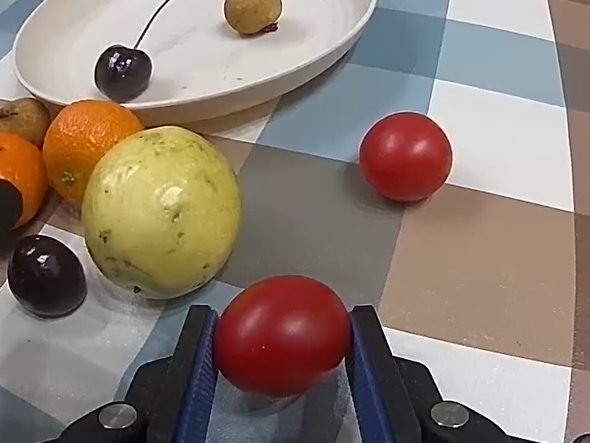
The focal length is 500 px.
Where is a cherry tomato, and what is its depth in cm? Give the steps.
Pixel: (404, 157)
Edges: (372, 190), (438, 125)
Span in pixels = sqrt((438 - 372)**2 + (190 - 125)**2) = 93 px
Physical span ~ 3.7 cm
Depth = focal length * physical span / span in pixels = 500 * 3.7 / 93 = 19.9 cm
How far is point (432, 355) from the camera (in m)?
0.163
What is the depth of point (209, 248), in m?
0.161
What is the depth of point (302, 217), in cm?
20.7
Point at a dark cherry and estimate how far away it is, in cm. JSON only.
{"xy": [124, 71], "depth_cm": 25.0}
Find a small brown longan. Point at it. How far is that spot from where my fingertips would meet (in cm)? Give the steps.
Where the fingertips would meet: pixel (285, 338), depth ~ 12.9 cm
Small brown longan: pixel (252, 7), depth ~ 27.6 cm
Ahead = object depth - fingertip depth = 27.6 - 12.9 = 14.7 cm
Right of the fingertips ~ -1.8 cm
Down from the fingertips ~ -14.8 cm
Total distance = sqrt(ahead**2 + right**2 + down**2) = sqrt(14.7**2 + (-1.8)**2 + (-14.8)**2) = 20.9 cm
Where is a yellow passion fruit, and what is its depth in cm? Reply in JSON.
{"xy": [161, 213], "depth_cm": 15.1}
